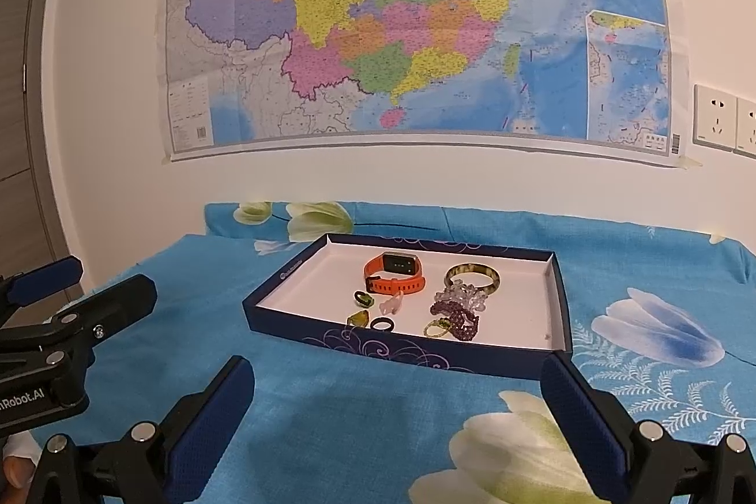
The orange watch at pixel <388, 262> has a width of 6.8 centimetres.
The jewelry-filled box at pixel <500, 298> lies at roughly 36.5 centimetres from the camera.
